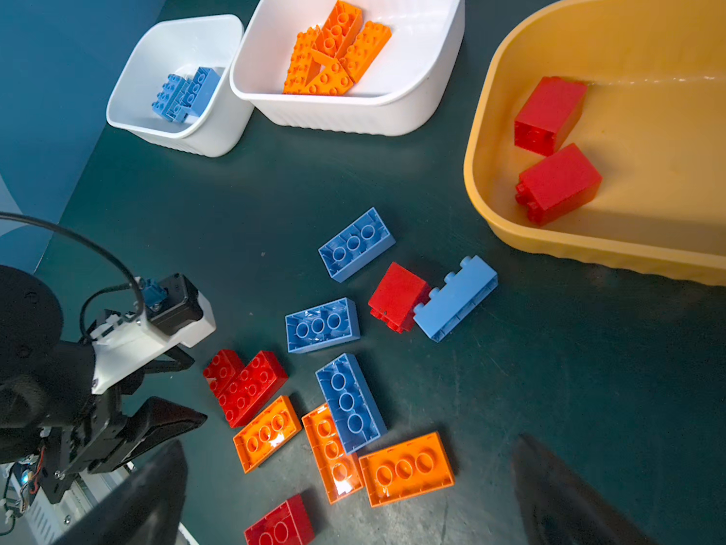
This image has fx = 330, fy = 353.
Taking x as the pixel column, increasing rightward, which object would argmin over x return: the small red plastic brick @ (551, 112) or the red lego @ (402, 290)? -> the red lego
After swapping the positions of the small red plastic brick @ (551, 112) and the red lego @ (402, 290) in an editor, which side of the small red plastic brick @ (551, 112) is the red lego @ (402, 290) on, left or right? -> right
